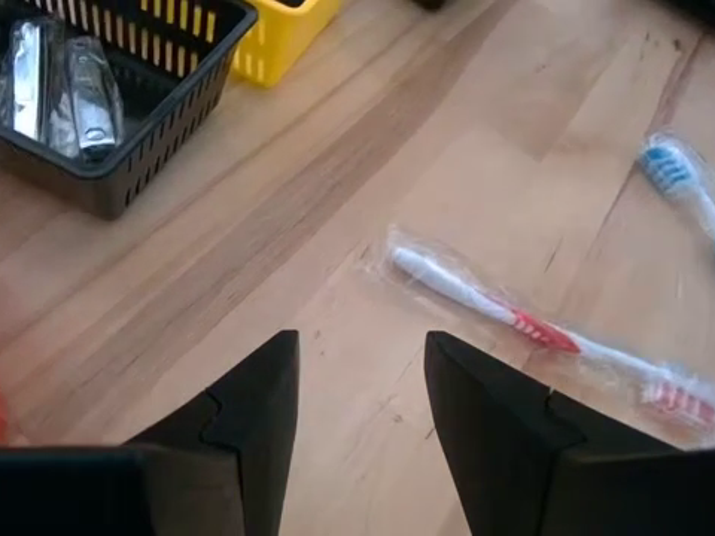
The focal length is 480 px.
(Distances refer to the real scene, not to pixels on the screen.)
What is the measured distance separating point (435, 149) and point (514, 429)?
22.0cm

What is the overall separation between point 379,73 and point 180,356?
20.1 cm

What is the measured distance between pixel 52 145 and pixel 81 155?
1.5cm

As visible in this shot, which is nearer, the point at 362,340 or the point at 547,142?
the point at 362,340

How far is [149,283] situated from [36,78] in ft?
0.362

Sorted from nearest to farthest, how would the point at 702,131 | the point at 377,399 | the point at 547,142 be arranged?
1. the point at 377,399
2. the point at 547,142
3. the point at 702,131

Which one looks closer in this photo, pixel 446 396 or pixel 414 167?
pixel 446 396

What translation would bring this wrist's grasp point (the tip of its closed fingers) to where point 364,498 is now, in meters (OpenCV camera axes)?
(0.000, 0.063, 0.063)

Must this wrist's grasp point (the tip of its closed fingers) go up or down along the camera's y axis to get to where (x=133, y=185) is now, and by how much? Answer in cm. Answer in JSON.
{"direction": "up", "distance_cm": 5.4}

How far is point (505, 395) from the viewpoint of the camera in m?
0.075

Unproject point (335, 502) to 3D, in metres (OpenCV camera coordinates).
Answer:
(-0.008, 0.083, 0.170)

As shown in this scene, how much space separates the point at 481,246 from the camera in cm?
24.4

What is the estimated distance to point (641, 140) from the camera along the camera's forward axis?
12.63 inches

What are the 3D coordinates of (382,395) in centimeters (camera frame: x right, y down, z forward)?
(0.9, 5.1, 19.4)

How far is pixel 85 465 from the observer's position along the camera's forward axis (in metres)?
0.033

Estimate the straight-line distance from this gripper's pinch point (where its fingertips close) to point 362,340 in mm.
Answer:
94

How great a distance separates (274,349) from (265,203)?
0.139 metres

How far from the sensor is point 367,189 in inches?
9.54

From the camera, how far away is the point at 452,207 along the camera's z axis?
0.251 metres

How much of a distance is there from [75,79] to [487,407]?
0.230 m

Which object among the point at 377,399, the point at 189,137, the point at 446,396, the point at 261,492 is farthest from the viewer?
the point at 189,137

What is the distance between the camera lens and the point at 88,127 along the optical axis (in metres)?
0.198

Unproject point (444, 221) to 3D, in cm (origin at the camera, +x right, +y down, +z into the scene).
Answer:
(4.3, -2.3, 24.6)

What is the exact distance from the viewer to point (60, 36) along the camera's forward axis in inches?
8.90

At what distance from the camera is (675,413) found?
0.227 m

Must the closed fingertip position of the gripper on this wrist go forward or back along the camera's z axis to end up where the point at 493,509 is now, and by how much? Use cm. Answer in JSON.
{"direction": "back", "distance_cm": 3.4}

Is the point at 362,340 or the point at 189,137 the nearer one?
the point at 362,340
